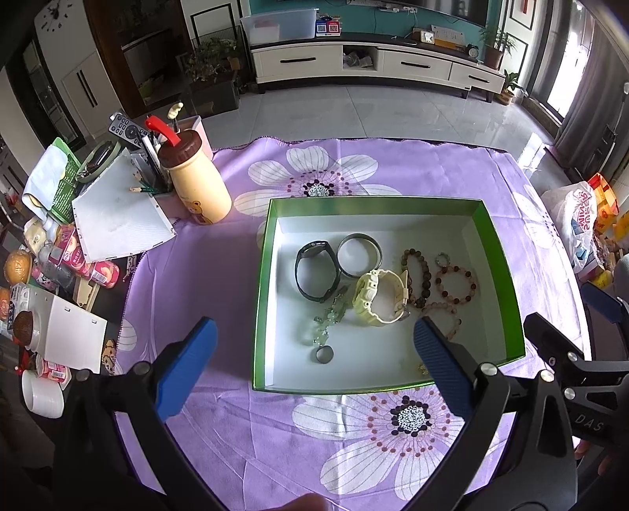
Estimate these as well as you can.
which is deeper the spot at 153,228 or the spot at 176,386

the spot at 153,228

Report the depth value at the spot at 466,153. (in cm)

41.8 centimetres

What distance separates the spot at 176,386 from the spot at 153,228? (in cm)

30.9 centimetres

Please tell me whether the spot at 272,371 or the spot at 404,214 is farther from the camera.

the spot at 404,214

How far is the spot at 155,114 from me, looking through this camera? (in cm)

161.4 centimetres

